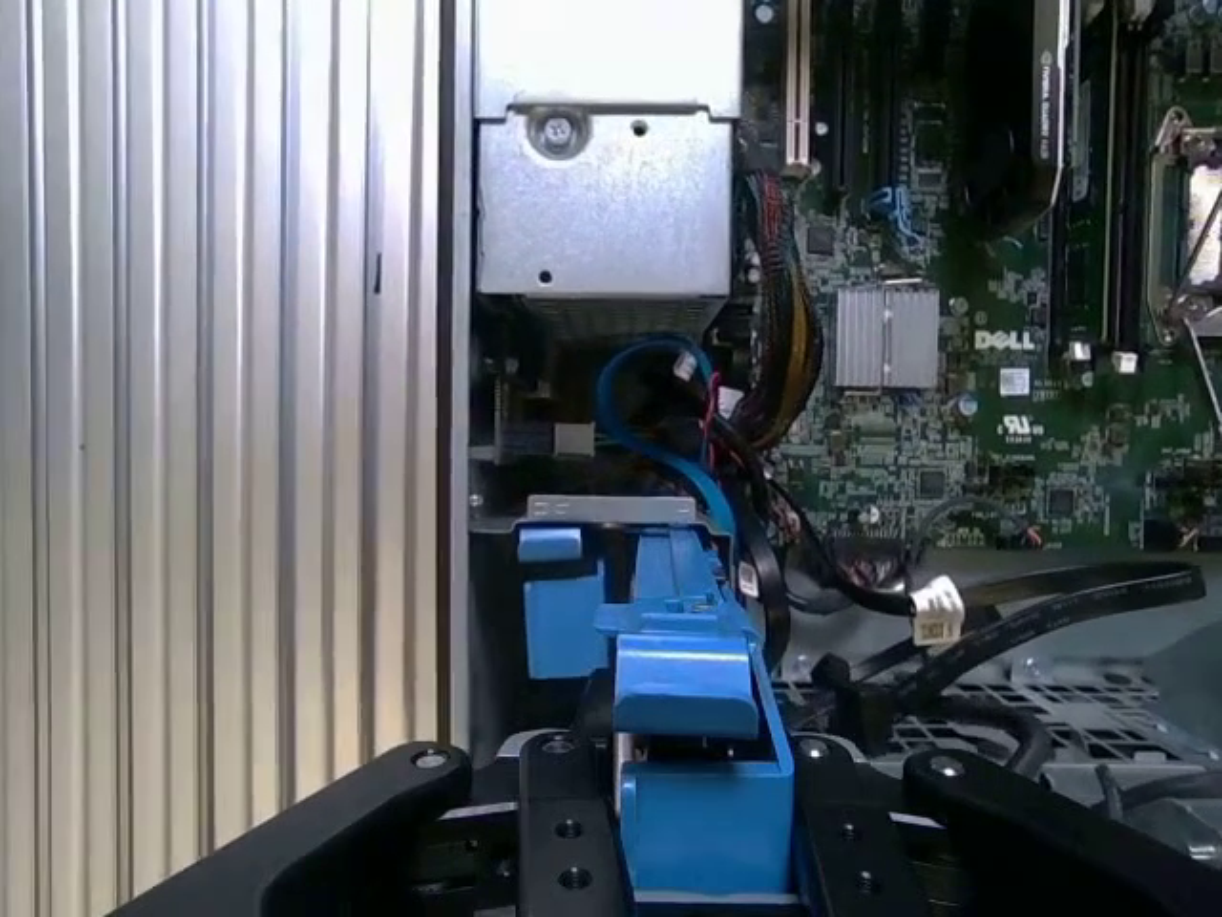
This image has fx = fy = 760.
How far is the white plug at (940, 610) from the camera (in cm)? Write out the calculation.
True span ≈ 1.3 cm
Opposite edges: (913, 613), (964, 609)
Span in pixels = √((964 − 913)² + (613 − 609)²) = 51 px
Depth = focal length × true span ÷ span in pixels = 760 × 1.3 ÷ 51 = 19.4 cm
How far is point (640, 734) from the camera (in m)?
0.108
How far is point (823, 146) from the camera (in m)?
0.322
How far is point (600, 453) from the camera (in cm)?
25.7
